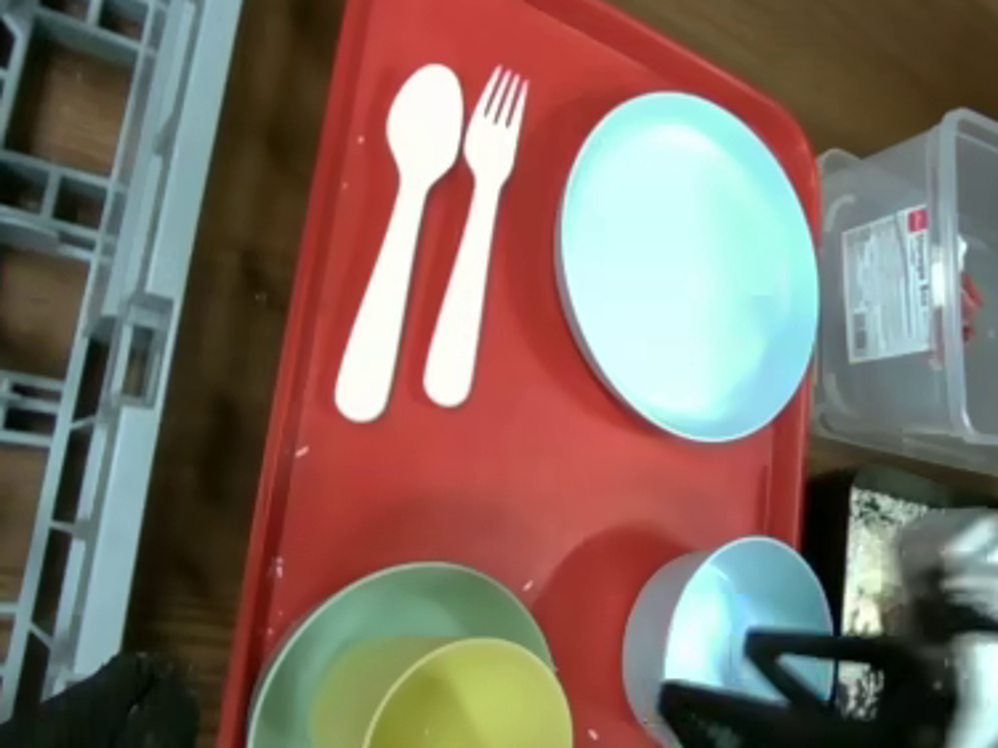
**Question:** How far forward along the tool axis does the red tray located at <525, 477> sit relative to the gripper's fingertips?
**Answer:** ~267 mm.

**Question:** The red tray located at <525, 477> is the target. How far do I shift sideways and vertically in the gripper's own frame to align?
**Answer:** Left 37 mm and down 137 mm.

